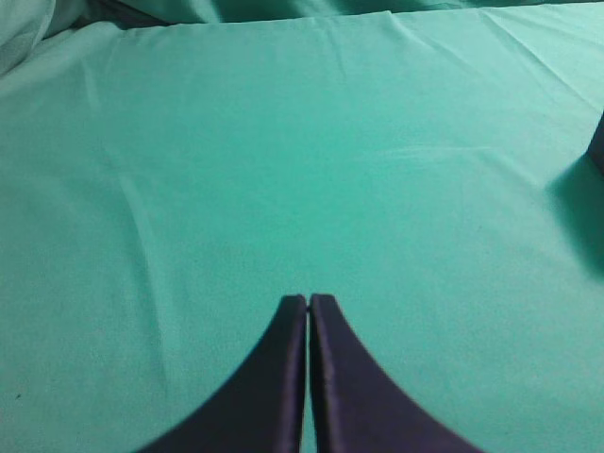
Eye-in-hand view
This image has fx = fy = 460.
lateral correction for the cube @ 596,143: Right by 23 cm.
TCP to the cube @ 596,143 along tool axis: 27 cm.
